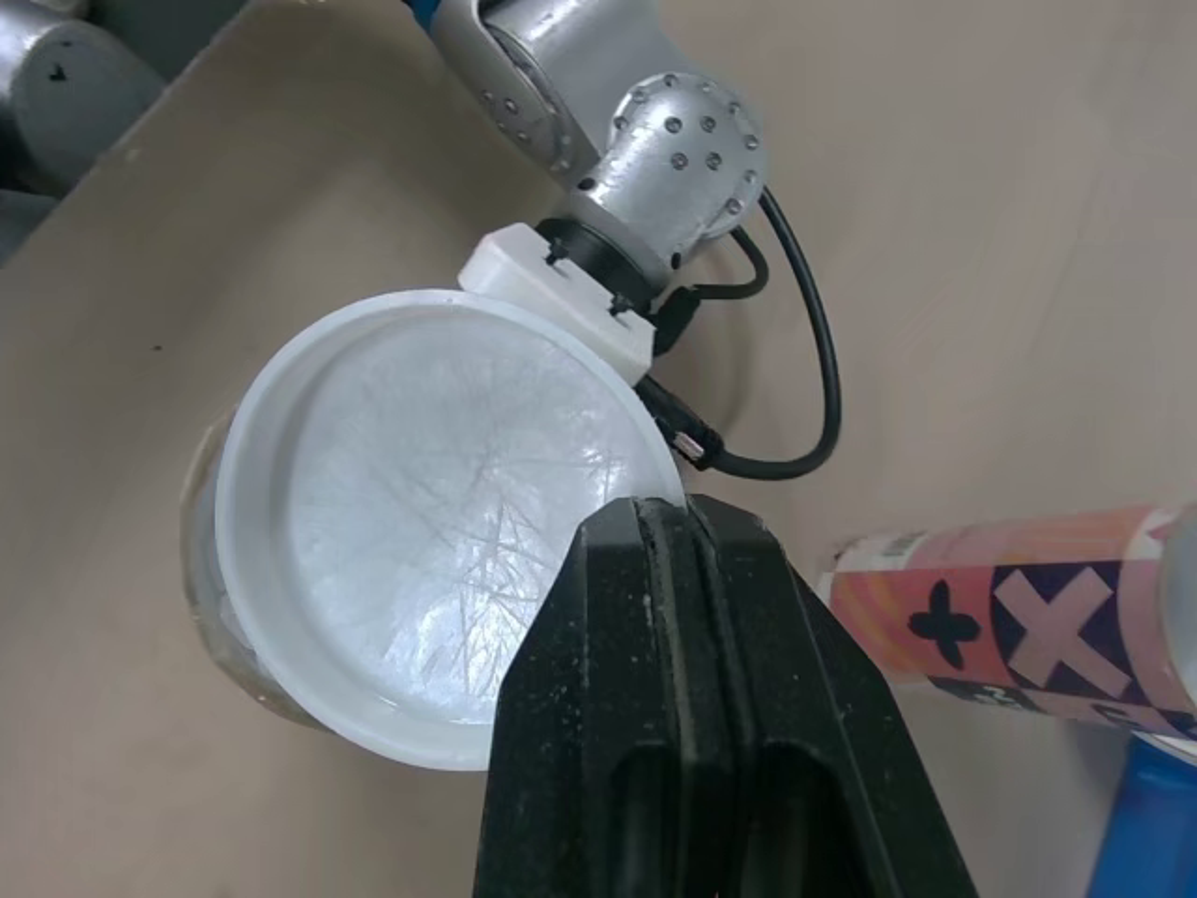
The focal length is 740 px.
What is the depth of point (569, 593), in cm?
7.2
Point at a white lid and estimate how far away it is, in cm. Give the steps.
Pixel: (421, 449)
Edges: (285, 687), (553, 327)
Size in the image = sqrt((553 - 285)**2 + (687 - 327)**2) = 449 px
Real size ~ 6.2 cm
Depth = focal length * real size / size in the image = 740 * 6.2 / 449 = 10.2 cm
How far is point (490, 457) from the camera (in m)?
0.109
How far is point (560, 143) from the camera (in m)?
0.231
